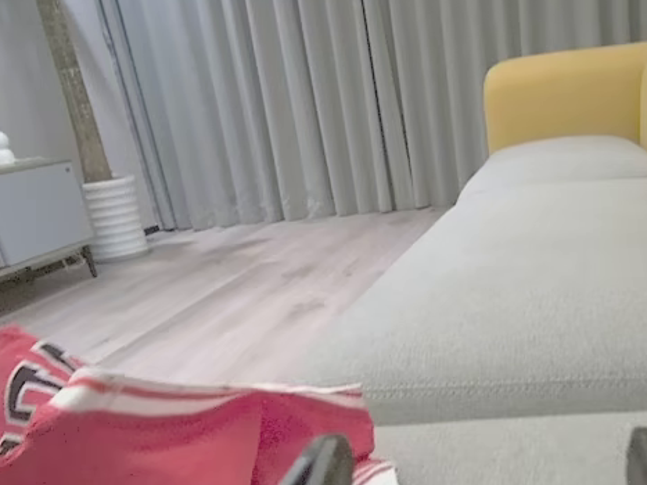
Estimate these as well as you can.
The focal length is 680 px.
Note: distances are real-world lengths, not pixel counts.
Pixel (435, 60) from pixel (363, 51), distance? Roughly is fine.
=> About 0.4 m.
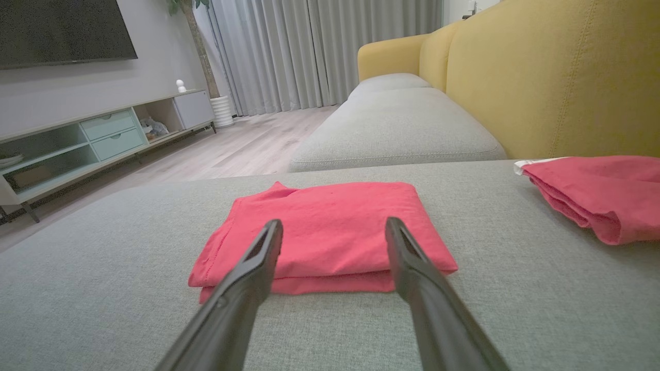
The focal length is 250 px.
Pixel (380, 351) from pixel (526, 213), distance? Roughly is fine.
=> About 0.2 m.
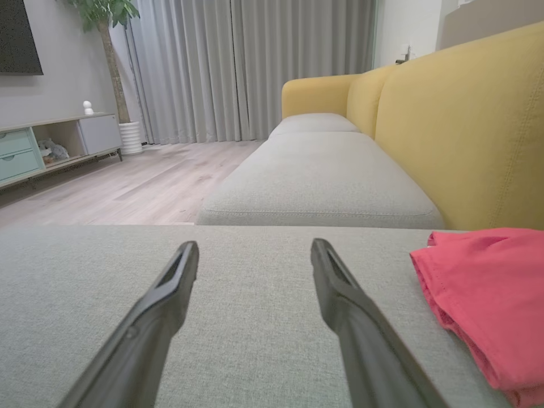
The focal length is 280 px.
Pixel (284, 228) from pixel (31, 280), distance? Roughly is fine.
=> About 0.4 m.
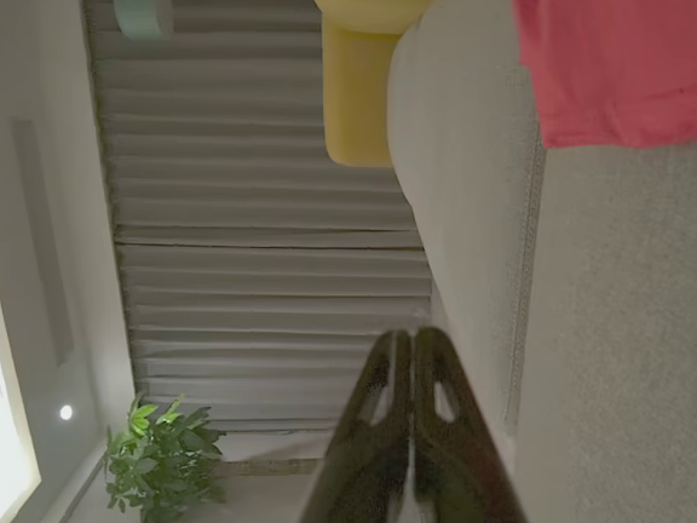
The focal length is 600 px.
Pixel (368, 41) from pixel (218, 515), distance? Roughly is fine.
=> About 2.7 m.
